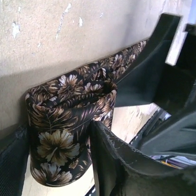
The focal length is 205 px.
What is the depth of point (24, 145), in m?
0.121
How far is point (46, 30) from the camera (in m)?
0.146
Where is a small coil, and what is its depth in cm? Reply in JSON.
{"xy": [60, 141], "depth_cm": 13.4}
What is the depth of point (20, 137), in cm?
11.3
